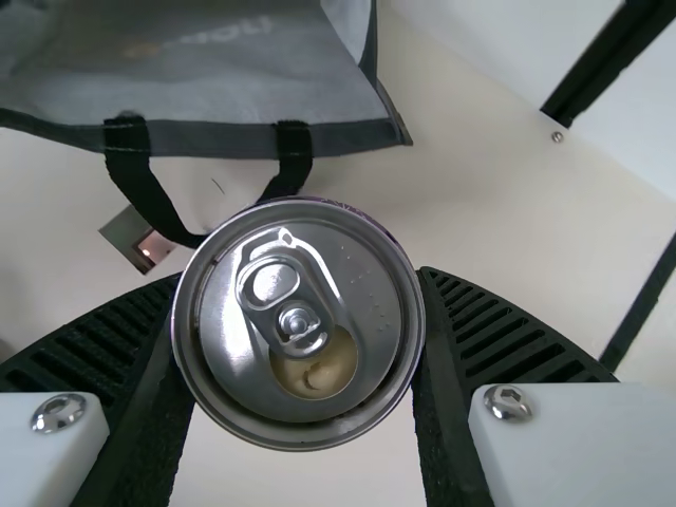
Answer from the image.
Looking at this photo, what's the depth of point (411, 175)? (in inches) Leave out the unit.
17.7
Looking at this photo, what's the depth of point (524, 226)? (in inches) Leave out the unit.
17.2
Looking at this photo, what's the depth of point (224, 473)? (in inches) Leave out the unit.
13.8
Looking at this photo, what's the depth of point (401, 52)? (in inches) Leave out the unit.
19.8
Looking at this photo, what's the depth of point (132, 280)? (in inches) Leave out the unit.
15.8
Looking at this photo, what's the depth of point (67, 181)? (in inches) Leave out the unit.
16.9
